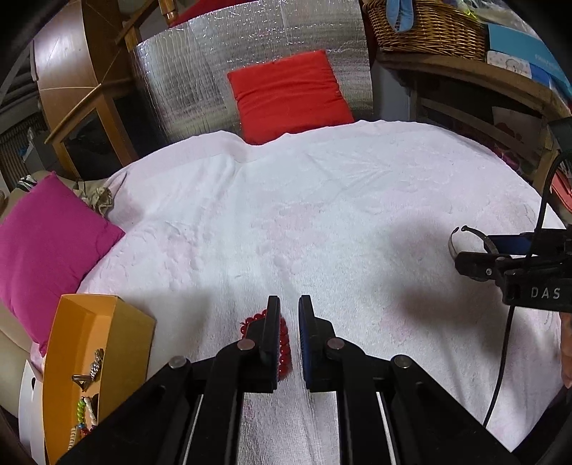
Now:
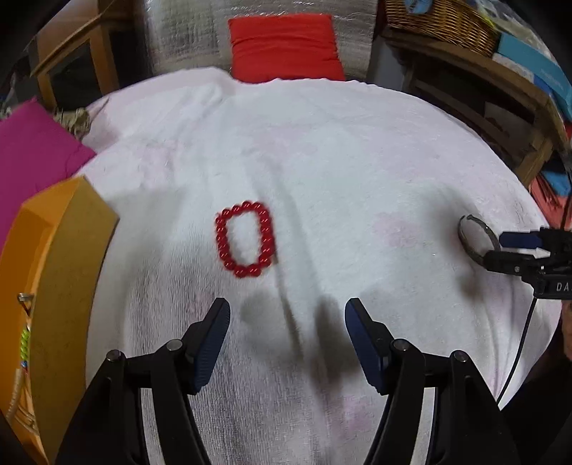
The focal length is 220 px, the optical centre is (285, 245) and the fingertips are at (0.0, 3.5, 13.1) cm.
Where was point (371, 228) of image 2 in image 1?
[376, 326]
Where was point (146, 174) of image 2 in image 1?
[173, 272]
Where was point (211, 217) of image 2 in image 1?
[236, 324]
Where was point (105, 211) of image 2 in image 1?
[142, 320]
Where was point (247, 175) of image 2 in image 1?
[263, 277]
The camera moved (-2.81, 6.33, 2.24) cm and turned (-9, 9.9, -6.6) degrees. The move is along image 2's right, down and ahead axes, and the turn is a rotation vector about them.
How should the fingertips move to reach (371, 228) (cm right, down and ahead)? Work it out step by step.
Match in image 1: (376, 326)
Lens distortion: too large to triangulate
Depth: about 16.9 cm
Right of the camera: about 7.0 cm
Down from the camera: about -1.4 cm
From the fingertips = (right, down, depth) - fingertips = (7.0, -1.4, 16.9) - (0.0, 3.5, 13.1) = (7.0, -4.9, 3.8) cm
Between the fingers? no
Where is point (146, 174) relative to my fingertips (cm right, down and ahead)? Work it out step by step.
Match in image 1: (173, 272)
Lens distortion: too large to triangulate
Depth: about 22.1 cm
Right of the camera: about -17.2 cm
Down from the camera: about -8.8 cm
From the fingertips = (right, down, depth) - fingertips = (-17.2, -8.8, 22.1) - (0.0, 3.5, 13.1) = (-17.2, -12.3, 9.0) cm
Between the fingers? no
